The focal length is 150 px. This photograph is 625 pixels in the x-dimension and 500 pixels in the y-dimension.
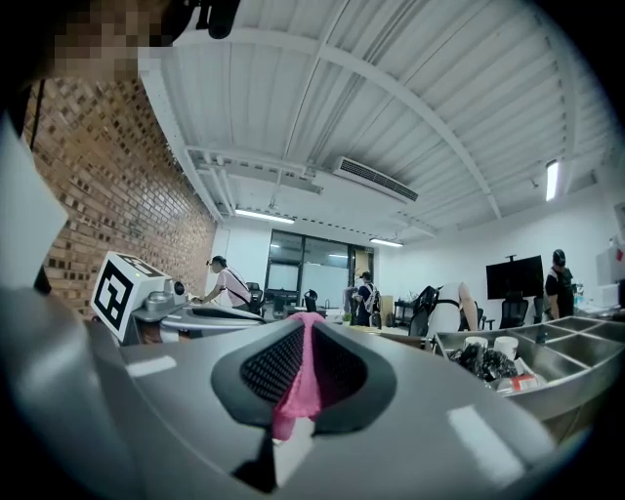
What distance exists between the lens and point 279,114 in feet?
4.493

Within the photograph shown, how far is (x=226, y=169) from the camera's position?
6.864ft

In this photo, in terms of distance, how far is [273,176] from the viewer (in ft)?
7.530

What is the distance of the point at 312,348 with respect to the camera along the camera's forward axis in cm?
9.6

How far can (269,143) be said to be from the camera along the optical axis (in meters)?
1.745

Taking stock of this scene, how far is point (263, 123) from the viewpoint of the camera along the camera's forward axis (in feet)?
4.849

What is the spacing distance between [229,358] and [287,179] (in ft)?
8.405

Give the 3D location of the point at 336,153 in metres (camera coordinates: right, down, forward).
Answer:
(0.327, -1.176, 1.883)

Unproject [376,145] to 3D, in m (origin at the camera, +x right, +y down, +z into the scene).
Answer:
(0.829, -1.221, 1.662)

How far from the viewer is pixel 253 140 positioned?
1.704 metres

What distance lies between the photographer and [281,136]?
1.645m

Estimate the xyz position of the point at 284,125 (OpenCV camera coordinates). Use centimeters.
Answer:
(-33.5, -134.8, 150.3)

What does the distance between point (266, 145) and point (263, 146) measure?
53mm

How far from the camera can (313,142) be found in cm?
172.8
